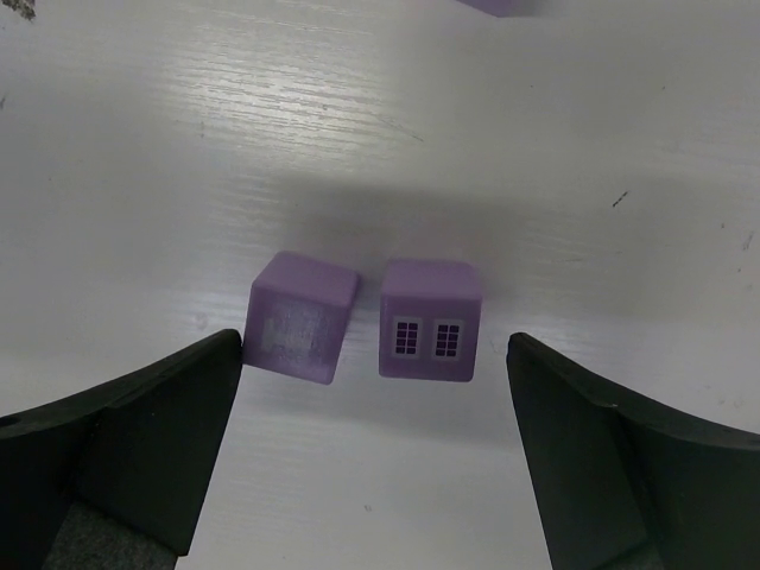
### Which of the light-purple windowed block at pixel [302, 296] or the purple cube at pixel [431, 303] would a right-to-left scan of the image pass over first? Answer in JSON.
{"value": "the purple cube"}

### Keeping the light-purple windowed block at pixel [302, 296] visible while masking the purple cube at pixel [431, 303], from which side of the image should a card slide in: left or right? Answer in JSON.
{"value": "right"}

